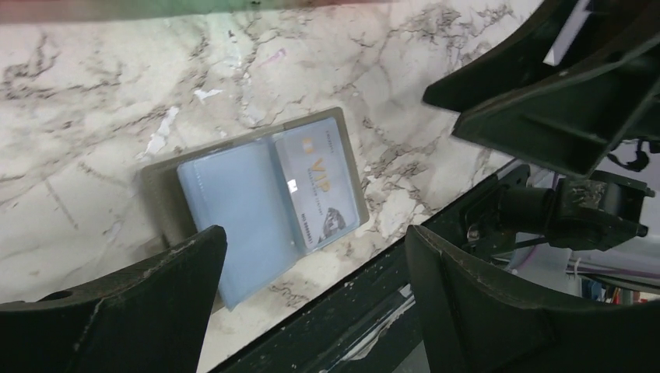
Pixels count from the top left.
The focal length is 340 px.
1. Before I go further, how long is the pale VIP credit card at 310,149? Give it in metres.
0.093 metres
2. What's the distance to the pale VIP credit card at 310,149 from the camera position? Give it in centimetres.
25.4 centimetres
